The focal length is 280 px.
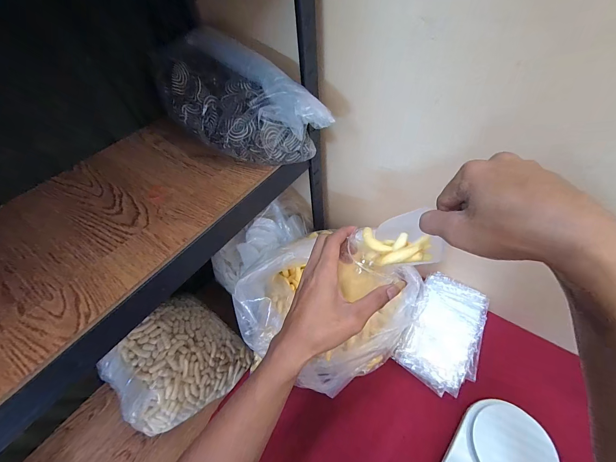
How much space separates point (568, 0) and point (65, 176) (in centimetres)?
74.2

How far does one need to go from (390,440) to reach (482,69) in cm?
59.4

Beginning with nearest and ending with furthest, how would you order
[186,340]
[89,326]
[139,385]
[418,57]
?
[89,326] < [418,57] < [139,385] < [186,340]

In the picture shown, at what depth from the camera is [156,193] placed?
42.6 cm

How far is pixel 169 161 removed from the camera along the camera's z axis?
19.04 inches

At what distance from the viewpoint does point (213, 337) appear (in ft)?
2.109

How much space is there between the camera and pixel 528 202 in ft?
0.570

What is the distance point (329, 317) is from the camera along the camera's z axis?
0.272 meters

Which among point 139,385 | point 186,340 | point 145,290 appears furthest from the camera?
point 186,340

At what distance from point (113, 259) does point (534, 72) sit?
2.001 feet

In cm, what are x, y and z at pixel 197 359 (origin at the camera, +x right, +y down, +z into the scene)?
(-23.4, 27.3, 59.2)

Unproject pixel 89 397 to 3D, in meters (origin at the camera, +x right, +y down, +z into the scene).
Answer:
(-0.552, 0.420, 0.702)

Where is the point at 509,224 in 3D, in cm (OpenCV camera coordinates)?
(12.8, -0.4, 17.7)

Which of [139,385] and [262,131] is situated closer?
[262,131]

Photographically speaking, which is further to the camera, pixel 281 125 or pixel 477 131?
pixel 477 131

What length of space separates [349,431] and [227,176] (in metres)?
0.463

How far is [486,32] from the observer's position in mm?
385

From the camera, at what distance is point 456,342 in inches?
19.40

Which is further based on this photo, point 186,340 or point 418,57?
point 186,340

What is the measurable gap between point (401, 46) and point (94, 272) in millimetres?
524

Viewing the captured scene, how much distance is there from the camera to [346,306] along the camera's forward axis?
28.1 cm

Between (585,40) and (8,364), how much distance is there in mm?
734

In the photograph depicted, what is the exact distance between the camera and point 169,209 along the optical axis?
1.302 feet
